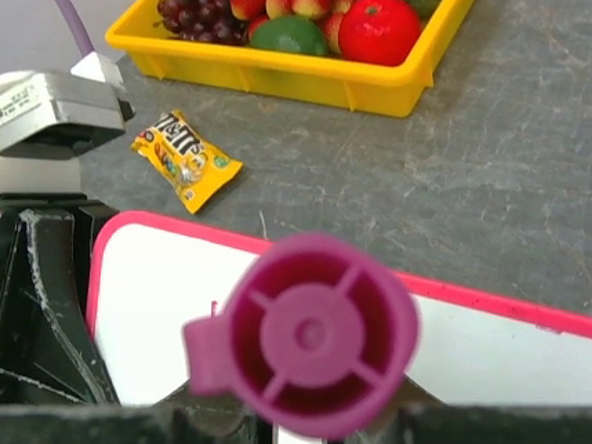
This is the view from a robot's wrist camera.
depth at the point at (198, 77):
23.7 in
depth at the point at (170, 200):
20.4 in
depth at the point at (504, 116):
18.1 in
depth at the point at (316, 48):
20.4 in
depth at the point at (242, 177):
20.0 in
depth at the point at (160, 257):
9.0 in
